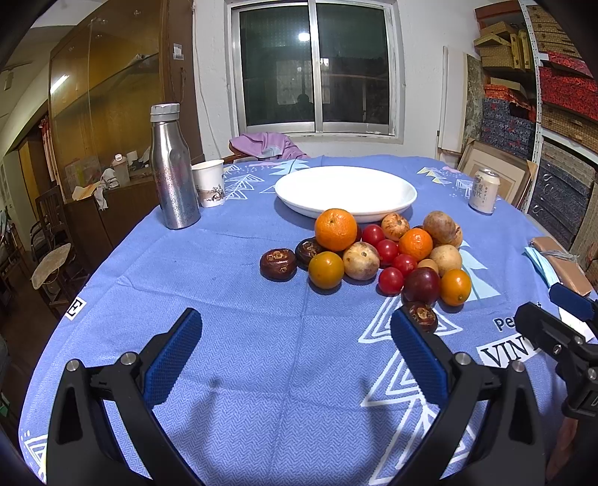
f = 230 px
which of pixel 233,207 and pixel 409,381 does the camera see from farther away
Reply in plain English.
Pixel 233,207 lies farther out.
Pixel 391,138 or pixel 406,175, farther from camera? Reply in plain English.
Pixel 391,138 lies farther out.
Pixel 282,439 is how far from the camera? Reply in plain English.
Close to 4 in.
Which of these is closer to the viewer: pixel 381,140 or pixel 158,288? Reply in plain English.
The closer one is pixel 158,288.
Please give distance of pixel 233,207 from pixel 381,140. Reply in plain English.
That's roughly 53 in.
